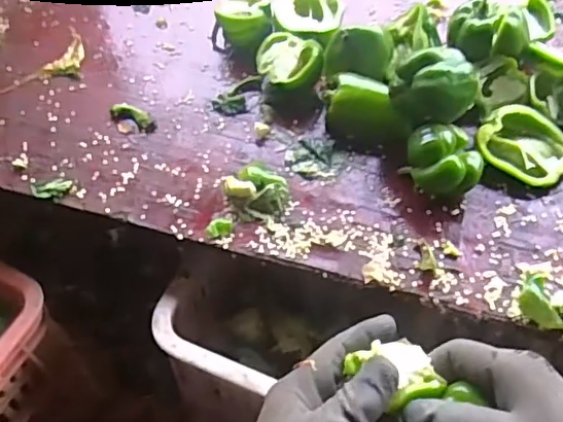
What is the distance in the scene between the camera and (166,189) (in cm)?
55.0

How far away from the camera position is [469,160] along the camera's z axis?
1.680 ft

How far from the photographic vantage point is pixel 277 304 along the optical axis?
0.619 m

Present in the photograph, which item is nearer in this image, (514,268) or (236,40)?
(514,268)

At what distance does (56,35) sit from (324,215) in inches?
15.43

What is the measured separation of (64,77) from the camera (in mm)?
636

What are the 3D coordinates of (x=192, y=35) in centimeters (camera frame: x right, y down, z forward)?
(-10.1, -20.1, 67.4)

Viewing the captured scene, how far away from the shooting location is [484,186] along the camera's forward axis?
1.738 feet

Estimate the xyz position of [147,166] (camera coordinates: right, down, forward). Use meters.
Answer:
(-0.128, -0.043, 0.565)

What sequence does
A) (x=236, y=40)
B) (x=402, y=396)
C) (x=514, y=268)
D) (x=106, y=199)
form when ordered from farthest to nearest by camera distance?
(x=236, y=40), (x=106, y=199), (x=514, y=268), (x=402, y=396)

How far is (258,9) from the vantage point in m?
0.638

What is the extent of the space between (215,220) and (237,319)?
0.131 metres

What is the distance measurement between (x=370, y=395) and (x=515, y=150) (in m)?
0.333

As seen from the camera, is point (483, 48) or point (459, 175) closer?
point (459, 175)

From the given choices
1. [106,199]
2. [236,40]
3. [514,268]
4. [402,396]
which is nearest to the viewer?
[402,396]

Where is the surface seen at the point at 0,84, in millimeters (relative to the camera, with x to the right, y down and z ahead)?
(-298, -134, 633)

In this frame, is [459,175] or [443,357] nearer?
[443,357]

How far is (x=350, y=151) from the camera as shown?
56.8 centimetres

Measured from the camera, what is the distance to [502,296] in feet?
1.531

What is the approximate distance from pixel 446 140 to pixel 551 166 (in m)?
0.114

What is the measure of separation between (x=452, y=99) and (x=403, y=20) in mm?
159

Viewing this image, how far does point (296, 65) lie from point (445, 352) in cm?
34.3

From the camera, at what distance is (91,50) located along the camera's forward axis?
0.661 metres
